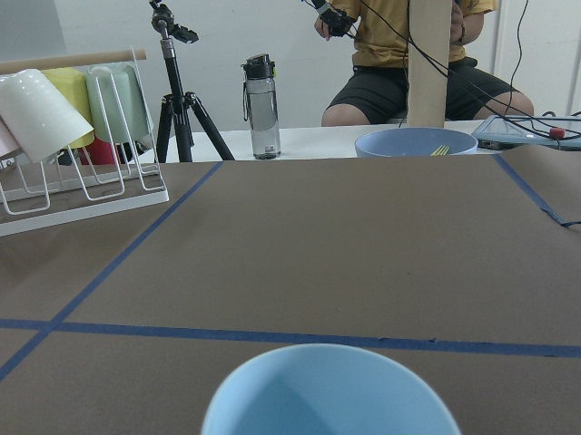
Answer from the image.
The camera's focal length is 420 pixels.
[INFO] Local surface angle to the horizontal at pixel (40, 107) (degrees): 63
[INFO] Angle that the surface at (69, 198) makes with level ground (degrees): 2
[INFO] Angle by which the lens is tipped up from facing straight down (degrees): 65
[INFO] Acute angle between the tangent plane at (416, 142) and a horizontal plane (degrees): 51
